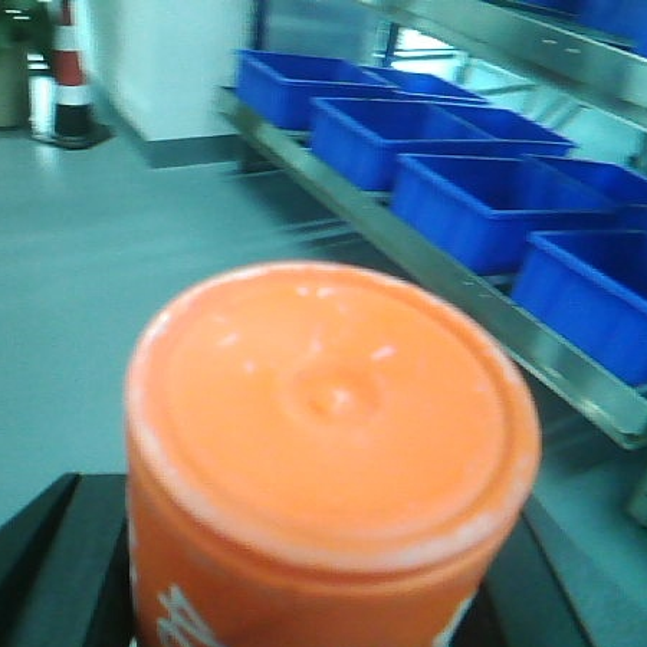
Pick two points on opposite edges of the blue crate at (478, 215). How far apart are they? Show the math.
Physical size ≈ 54.2 cm
Edge pixels: (392, 212), (614, 220)
Size in pixels = √((614 − 392)² + (220 − 212)²) = 222 px
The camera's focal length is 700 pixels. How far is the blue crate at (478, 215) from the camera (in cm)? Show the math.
Depth = focal length × physical size / size in pixels = 700 × 54.2 / 222 = 170.9 cm
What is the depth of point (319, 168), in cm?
207.6
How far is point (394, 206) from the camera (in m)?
1.86
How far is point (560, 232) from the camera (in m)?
1.53
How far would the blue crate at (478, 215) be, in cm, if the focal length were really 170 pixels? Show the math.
Depth = focal length × physical size / size in pixels = 170 × 54.2 / 222 = 41.5 cm
